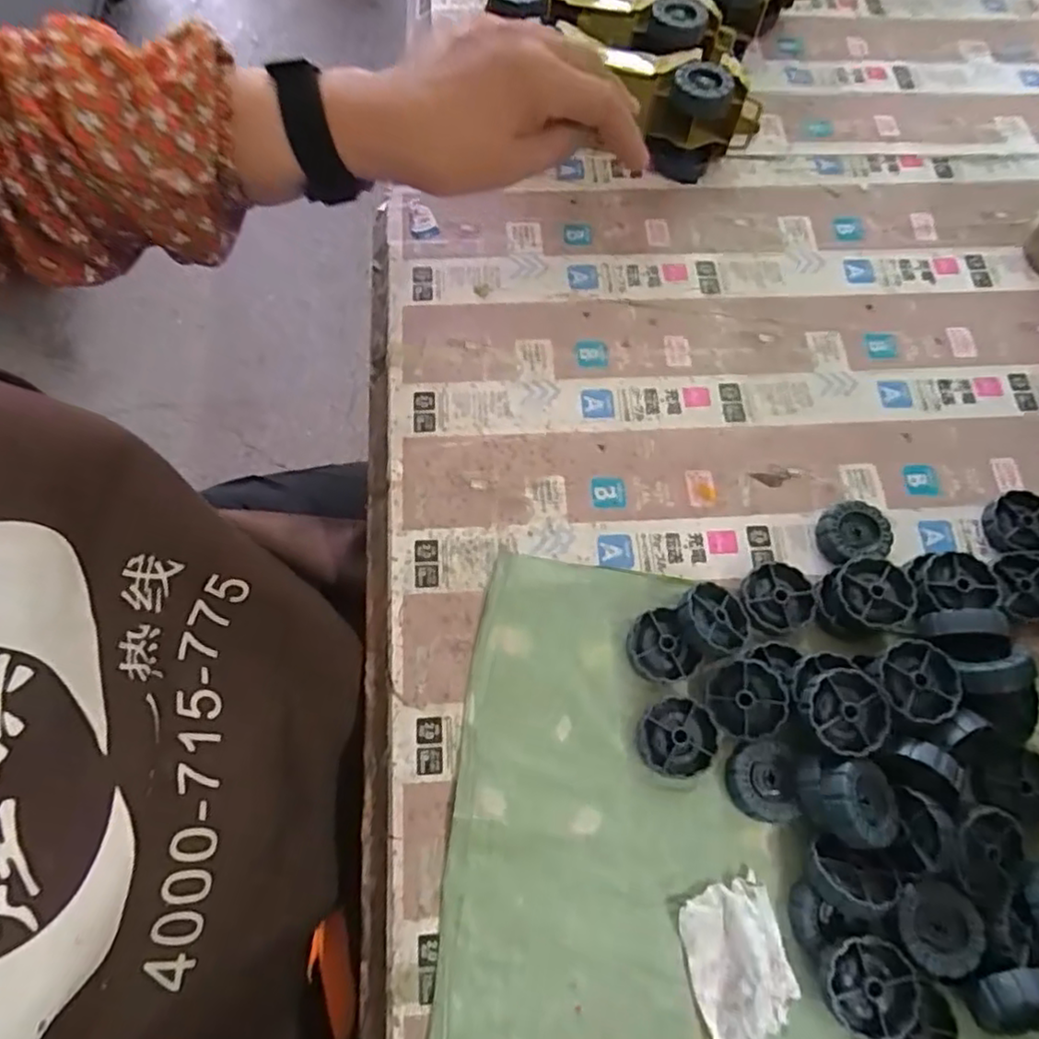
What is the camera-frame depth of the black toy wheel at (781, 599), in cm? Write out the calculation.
Edges: (739, 598), (814, 598)
Physical span parallel to the image plane ≈ 4.1 cm
Span in pixels = 814 − 739 = 75 px
Focal length ≈ 670 px
Depth = focal length × physical span / span in pixels = 670 × 4.1 / 75 = 36.6 cm
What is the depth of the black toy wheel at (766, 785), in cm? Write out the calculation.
Edges: (762, 738), (762, 822)
Physical span parallel to the image plane ≈ 4.1 cm
Span in pixels = 822 − 738 = 84 px
Depth = focal length × physical span / span in pixels = 670 × 4.1 / 84 = 32.7 cm
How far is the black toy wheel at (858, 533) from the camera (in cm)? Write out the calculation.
Edges: (814, 533), (893, 533)
Physical span parallel to the image plane ≈ 4.5 cm
Span in pixels = 893 − 814 = 79 px
Depth = focal length × physical span / span in pixels = 670 × 4.5 / 79 = 38.2 cm
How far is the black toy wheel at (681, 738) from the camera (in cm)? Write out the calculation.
Edges: (635, 738), (718, 738)
Physical span parallel to the image plane ≈ 4.2 cm
Span in pixels = 718 − 635 = 83 px
Depth = focal length × physical span / span in pixels = 670 × 4.2 / 83 = 33.9 cm
